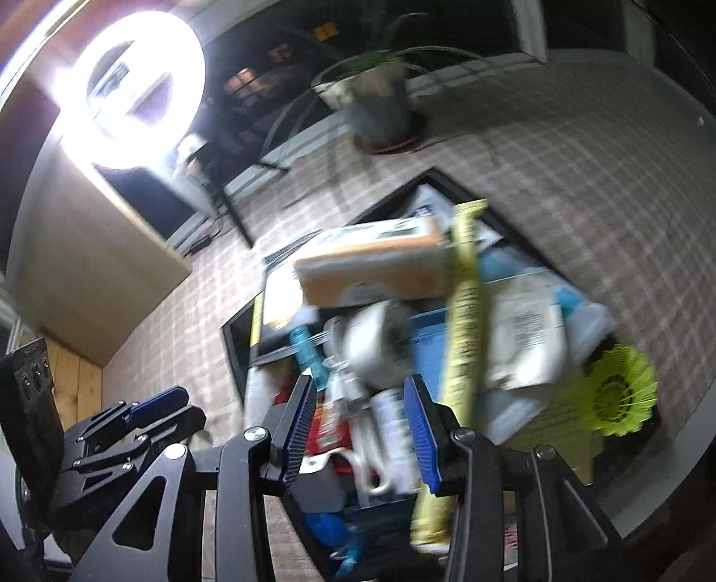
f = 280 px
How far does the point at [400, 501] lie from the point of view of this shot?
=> 14.6 centimetres
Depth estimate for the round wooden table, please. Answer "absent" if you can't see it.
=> absent
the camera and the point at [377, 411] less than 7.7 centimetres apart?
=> No
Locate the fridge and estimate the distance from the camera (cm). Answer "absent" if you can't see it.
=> absent
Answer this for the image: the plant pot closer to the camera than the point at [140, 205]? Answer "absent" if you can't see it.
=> Yes
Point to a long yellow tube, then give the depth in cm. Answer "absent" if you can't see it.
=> [463, 322], 16.4 centimetres
